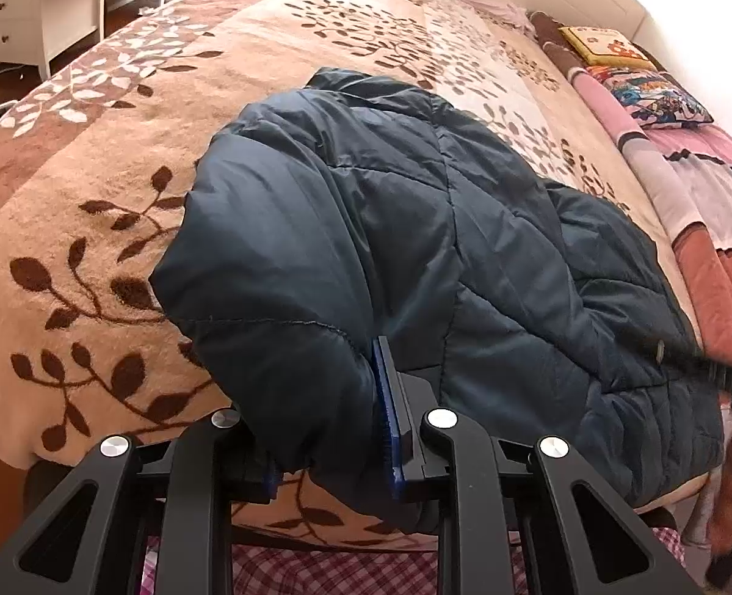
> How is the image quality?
The scene is brightly lit and mostly sharp, with some motion blur at the right edge.
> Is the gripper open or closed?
Partly open
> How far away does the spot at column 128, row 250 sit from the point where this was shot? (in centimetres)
21.1
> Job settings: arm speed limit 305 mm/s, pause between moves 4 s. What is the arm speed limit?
The arm speed limit is 305 mm/s.
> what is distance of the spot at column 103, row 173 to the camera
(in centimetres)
22.9
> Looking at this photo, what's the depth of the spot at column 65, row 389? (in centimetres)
16.1
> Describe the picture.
A black gripper reaches toward a dark quilted garment lying bunched on a bed with a leaf-patterned cover.
